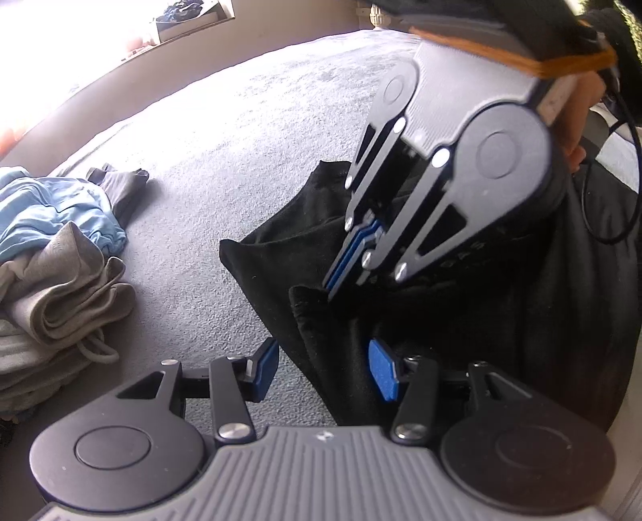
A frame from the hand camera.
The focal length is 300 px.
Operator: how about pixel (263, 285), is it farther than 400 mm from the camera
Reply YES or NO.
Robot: NO
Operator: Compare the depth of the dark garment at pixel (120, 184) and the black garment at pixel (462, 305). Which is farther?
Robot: It would be the dark garment.
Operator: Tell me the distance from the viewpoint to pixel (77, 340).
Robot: Around 170 mm.
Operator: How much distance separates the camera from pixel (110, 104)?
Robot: It's 946 mm away.
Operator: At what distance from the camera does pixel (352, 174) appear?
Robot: It's roughly 171 mm from the lens.
